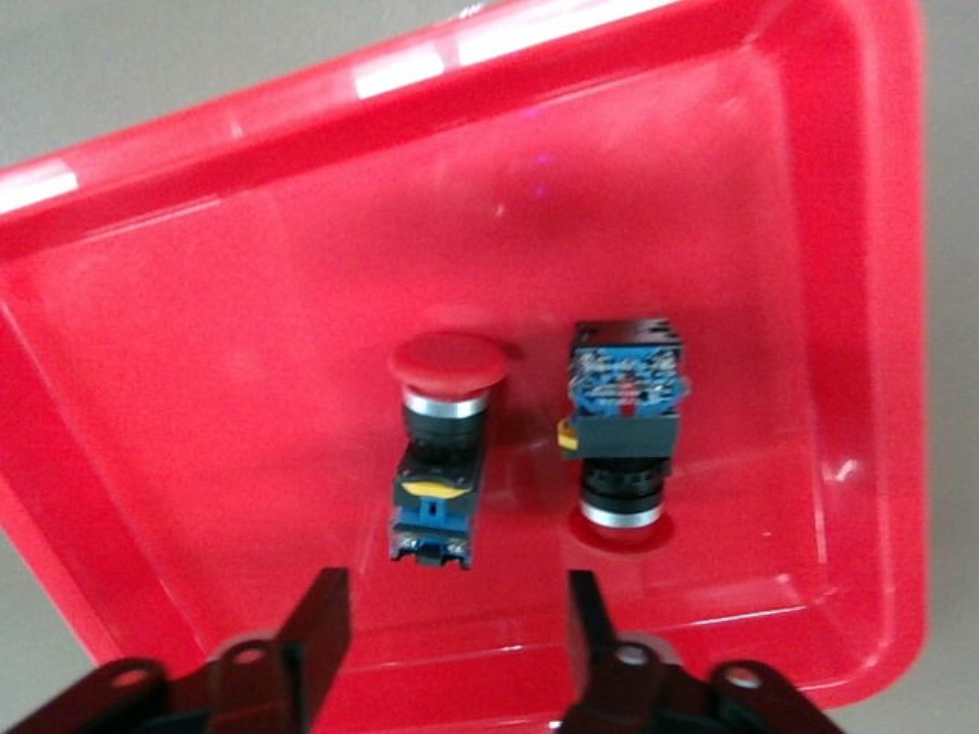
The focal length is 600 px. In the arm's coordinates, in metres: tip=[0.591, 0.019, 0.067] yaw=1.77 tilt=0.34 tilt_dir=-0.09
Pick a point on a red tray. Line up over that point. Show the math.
Red tray: pixel (514, 172)
Spot straight below the gripper: (473, 516)
Offset right in the image ≈ 0.011 m
Offset up in the image ≈ 0.106 m
Image right, in the arm's axes = (cos(yaw), sin(yaw)) = (cos(1.77), sin(1.77)) = (-0.198, 0.980)
Image up, in the arm's axes = (-sin(yaw), cos(yaw)) = (-0.980, -0.198)
Move = offset right * image right + offset up * image up = 0.011 * (-0.198, 0.980) + 0.106 * (-0.980, -0.198) = (-0.106, -0.010) m
Target = tip + move = (0.591, 0.019) + (-0.106, -0.010) = (0.485, 0.009) m
Distance to move = sqrt((-0.106)^2 + (-0.010)^2) = 0.106 m
Lined up to begin with (within 0.02 m)? 0.106 >= 0.02, so no
